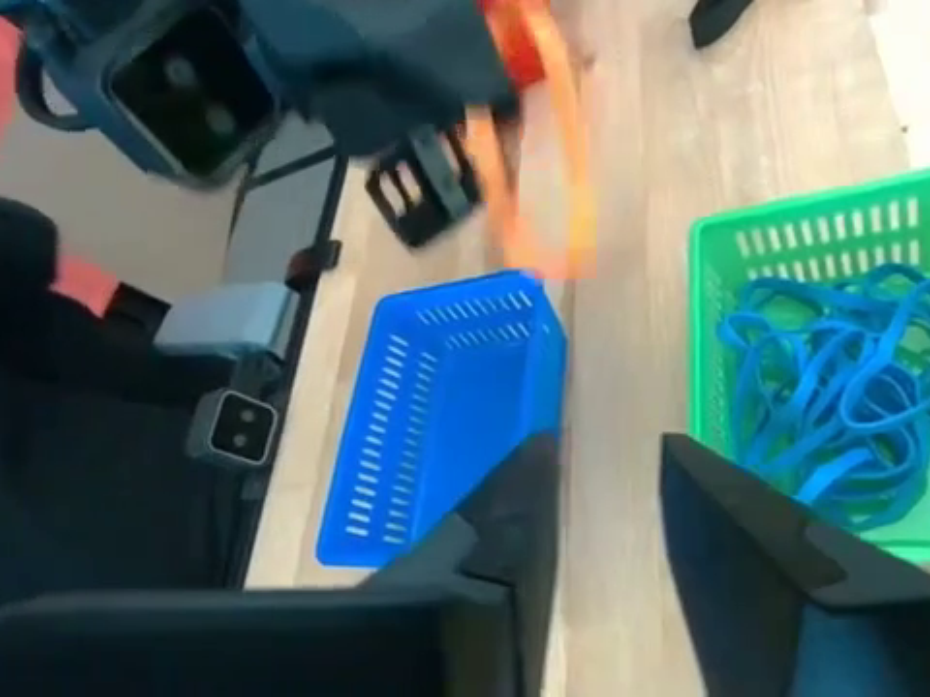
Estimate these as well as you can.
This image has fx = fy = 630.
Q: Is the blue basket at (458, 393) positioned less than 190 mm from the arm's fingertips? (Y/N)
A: N
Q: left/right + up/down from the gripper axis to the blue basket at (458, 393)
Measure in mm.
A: left 68 mm; down 104 mm
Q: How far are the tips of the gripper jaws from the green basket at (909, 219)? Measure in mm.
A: around 223 mm
